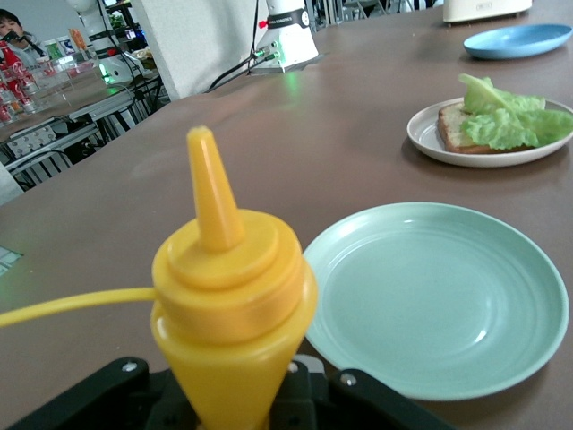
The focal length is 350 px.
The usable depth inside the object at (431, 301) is 2.0 centimetres.
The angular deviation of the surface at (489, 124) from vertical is 70 degrees.
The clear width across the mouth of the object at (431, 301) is 18.3 centimetres.
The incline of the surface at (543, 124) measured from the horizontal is 36 degrees.
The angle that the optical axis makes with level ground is 34 degrees.
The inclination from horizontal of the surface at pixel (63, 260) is 0 degrees.
